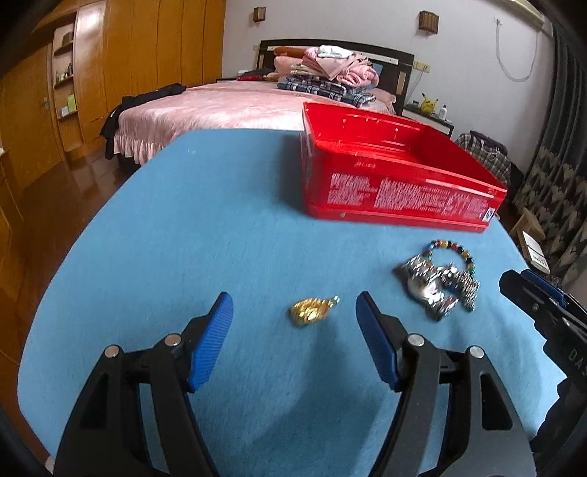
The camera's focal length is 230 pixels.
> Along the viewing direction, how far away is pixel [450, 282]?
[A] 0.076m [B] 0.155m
B
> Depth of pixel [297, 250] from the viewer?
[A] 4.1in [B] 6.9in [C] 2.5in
B
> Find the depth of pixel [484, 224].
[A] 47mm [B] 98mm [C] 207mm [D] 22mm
C
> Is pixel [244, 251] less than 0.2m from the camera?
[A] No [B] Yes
B
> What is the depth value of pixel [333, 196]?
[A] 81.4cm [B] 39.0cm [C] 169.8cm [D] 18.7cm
D
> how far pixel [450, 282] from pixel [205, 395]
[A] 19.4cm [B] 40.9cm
A
